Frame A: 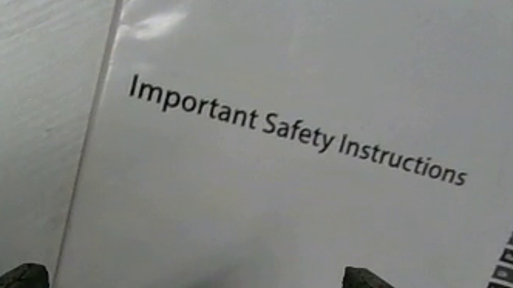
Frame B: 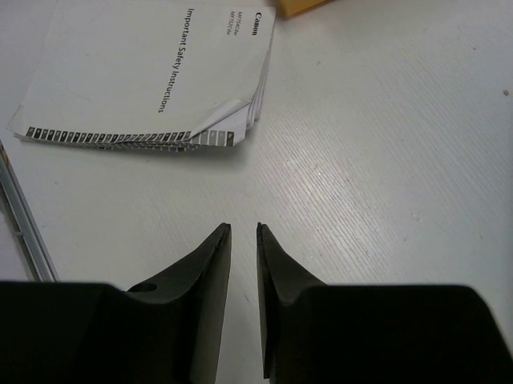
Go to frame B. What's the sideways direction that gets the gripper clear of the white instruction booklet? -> right
